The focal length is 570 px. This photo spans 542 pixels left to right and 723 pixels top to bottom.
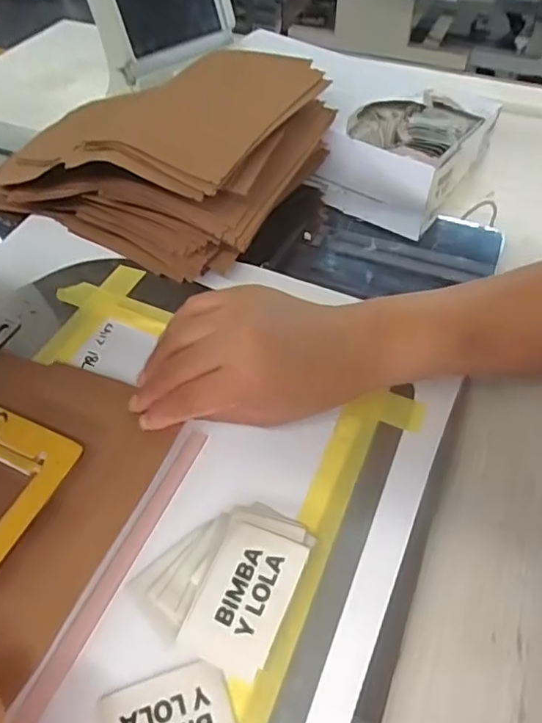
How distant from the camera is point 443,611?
31.5 centimetres

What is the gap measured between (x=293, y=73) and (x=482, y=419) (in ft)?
1.202

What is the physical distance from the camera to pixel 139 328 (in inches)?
16.40

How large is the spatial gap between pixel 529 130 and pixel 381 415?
453mm

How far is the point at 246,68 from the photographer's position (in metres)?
0.540

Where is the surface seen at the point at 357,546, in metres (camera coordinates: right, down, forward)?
(0.047, 0.100, 0.316)

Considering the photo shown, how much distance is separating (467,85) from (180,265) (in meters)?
0.451

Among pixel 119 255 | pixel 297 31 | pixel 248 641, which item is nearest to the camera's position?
pixel 248 641

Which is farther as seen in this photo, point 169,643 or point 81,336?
point 81,336

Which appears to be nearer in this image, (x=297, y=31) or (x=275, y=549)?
(x=275, y=549)

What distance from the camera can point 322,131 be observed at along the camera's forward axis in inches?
20.38

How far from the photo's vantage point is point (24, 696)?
10.01 inches

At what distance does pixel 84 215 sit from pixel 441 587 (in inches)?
14.63

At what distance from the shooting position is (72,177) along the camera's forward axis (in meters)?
0.440

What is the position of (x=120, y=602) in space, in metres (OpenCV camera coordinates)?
(-0.077, 0.123, 0.295)

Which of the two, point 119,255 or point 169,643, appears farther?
point 119,255

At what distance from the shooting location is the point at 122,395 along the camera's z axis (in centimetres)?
37.3

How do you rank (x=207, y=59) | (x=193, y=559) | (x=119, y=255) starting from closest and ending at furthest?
(x=193, y=559) → (x=119, y=255) → (x=207, y=59)

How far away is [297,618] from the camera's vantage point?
0.293 m

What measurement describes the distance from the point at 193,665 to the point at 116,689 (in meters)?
0.036

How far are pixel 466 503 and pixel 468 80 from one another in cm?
53.0

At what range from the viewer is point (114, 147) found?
1.332 feet

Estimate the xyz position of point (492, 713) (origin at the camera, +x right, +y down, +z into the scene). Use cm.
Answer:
(10.7, 17.0, 28.7)
